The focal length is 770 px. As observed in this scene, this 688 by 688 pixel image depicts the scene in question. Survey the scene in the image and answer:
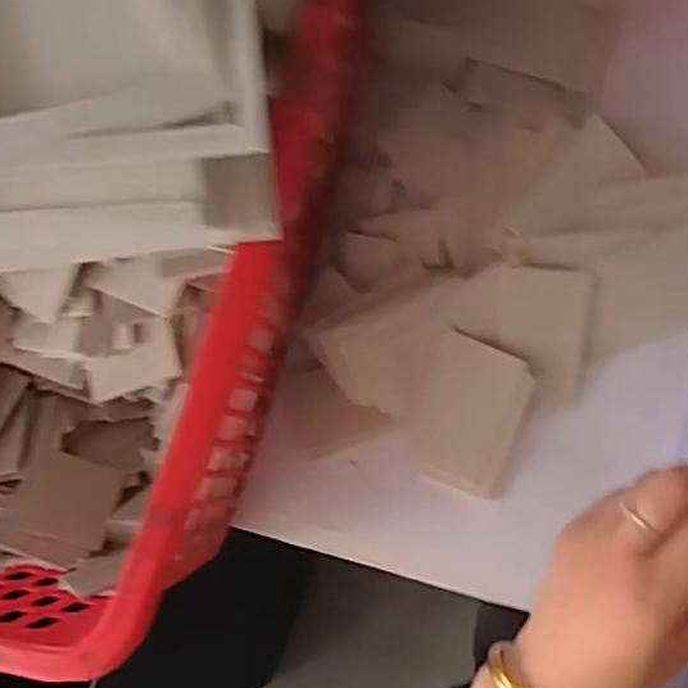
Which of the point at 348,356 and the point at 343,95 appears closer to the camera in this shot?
the point at 348,356

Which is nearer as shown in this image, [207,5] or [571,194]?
[207,5]

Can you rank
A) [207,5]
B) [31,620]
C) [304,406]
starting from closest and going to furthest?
[207,5], [31,620], [304,406]

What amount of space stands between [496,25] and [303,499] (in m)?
0.34

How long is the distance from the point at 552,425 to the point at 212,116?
0.28 metres

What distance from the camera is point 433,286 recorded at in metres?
0.49

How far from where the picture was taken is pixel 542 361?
474 mm

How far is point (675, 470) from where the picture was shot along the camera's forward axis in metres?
0.29

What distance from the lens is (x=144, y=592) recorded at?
1.221 feet

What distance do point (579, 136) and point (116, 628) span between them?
37.2cm

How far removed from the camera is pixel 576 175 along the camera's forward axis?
462 mm

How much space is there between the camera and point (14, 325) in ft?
1.58

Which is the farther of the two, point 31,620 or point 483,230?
point 483,230

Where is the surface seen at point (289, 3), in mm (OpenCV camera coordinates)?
(-21, -159, 401)

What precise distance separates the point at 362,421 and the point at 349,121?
208 mm

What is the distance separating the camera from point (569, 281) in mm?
462

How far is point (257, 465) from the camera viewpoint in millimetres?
534

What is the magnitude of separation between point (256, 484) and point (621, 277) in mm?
277

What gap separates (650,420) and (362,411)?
0.19 metres

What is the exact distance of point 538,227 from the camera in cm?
46.6

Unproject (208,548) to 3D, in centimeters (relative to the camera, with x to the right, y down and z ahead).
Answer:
(-8.1, 13.1, 49.7)

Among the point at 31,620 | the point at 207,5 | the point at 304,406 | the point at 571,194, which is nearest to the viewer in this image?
the point at 207,5

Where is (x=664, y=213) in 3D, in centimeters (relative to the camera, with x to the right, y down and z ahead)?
(19.6, -7.9, 45.1)
